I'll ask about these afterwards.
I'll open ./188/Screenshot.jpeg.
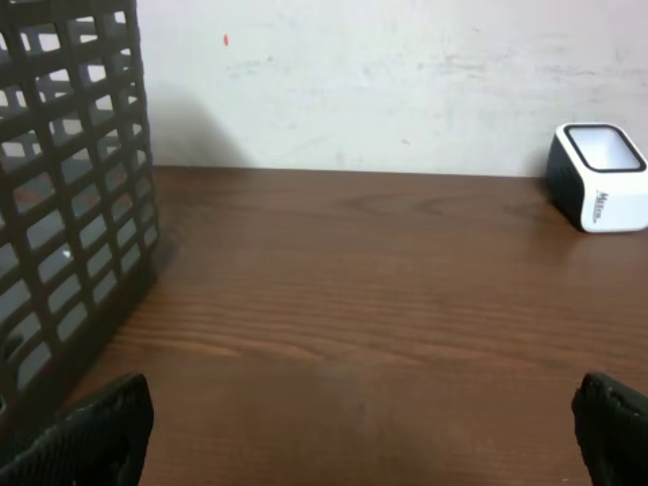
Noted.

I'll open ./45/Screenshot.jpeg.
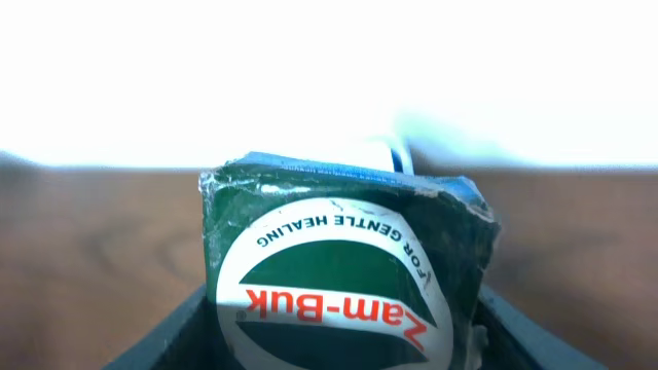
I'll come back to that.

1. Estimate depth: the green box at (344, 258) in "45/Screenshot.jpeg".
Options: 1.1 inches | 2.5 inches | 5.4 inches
2.5 inches
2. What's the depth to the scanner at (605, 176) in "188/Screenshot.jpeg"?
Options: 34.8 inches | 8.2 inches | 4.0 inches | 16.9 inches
16.9 inches
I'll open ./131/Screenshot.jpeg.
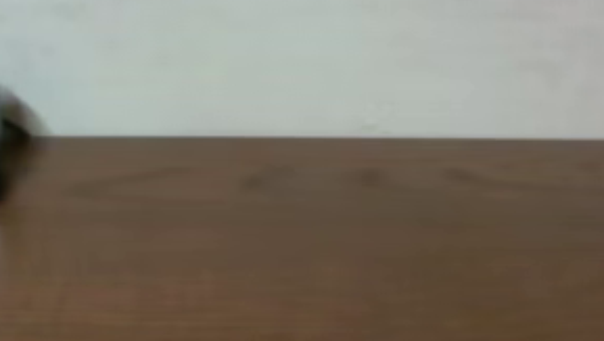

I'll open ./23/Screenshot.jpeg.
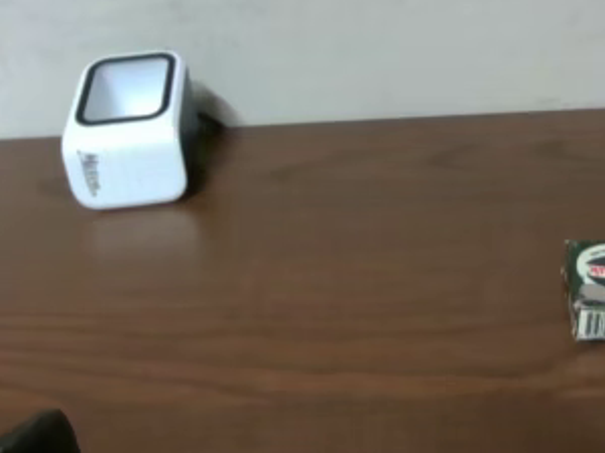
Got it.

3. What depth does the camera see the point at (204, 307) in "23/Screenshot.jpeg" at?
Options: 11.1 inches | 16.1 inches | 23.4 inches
16.1 inches
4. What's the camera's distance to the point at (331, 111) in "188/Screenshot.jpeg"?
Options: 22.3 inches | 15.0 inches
22.3 inches
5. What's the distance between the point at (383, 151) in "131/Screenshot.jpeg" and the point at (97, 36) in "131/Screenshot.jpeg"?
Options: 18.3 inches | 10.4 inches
10.4 inches
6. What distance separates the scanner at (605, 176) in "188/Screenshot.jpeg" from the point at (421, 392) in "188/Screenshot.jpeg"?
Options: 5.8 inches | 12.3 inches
12.3 inches
